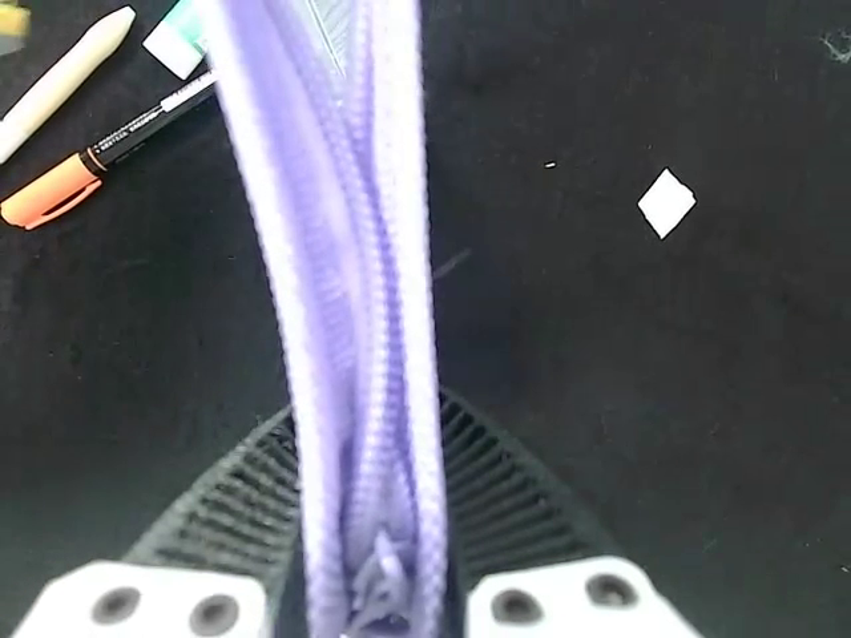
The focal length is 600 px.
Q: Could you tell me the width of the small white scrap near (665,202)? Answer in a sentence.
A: The small white scrap near (665,202) measures 2.4 cm across.
